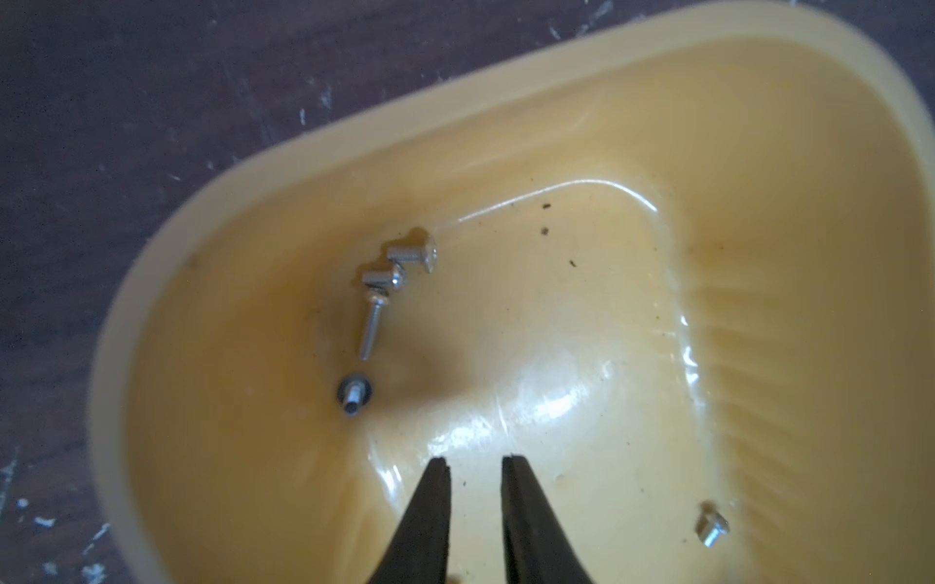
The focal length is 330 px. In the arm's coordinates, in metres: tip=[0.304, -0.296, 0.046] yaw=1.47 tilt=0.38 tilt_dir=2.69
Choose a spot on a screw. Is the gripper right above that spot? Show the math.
Screw: pixel (378, 299)
Where the gripper would land: (460, 419)
Offset right in the image ~ -0.028 m
Offset up in the image ~ 0.044 m
Image right, in the arm's axes = (cos(yaw), sin(yaw)) = (cos(1.47), sin(1.47)) = (0.101, 0.995)
Image up, in the arm's axes = (-sin(yaw), cos(yaw)) = (-0.995, 0.101)
Move = offset right * image right + offset up * image up = -0.028 * (0.101, 0.995) + 0.044 * (-0.995, 0.101) = (-0.047, -0.023) m
Goal = tip + move = (0.304, -0.296) + (-0.047, -0.023) = (0.257, -0.319) m
Length of the move = sqrt((-0.047)**2 + (-0.023)**2) = 0.052 m
Lined up (within 0.02 m)? 0.052 >= 0.02, so no
